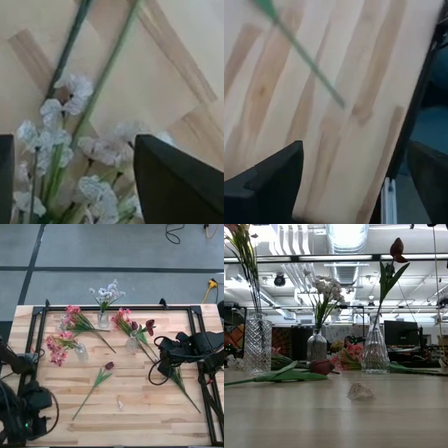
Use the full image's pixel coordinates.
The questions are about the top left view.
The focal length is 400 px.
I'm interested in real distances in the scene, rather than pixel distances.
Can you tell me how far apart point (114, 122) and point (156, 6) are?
0.100m

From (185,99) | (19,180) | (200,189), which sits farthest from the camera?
(185,99)

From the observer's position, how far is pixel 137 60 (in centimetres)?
32.4

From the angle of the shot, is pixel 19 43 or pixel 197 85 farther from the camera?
pixel 197 85

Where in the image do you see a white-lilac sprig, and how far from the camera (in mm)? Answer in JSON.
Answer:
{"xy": [67, 152], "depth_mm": 300}

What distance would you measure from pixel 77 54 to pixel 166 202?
23.4cm

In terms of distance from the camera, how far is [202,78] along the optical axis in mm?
340

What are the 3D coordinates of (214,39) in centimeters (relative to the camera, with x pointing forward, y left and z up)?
(34.3, -8.3, 6.1)

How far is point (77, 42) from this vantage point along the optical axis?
1.018 feet

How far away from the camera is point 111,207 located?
0.925ft

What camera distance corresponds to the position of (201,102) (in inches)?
13.40

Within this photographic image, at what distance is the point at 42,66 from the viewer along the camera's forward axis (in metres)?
0.303

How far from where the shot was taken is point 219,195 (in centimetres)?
7.6

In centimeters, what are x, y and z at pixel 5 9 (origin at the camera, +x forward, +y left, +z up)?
(29.4, 8.2, 8.0)

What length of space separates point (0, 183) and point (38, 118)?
225mm

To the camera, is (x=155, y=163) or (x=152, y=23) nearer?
(x=155, y=163)

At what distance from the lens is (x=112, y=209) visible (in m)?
0.282

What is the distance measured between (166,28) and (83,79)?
81mm
